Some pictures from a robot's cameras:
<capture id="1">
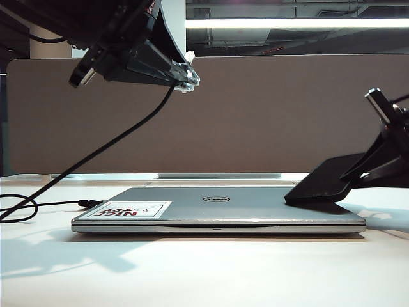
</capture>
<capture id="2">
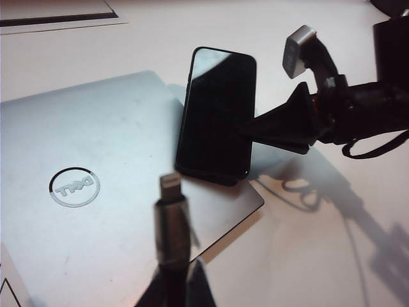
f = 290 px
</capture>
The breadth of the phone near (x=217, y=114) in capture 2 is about 7.7 cm.
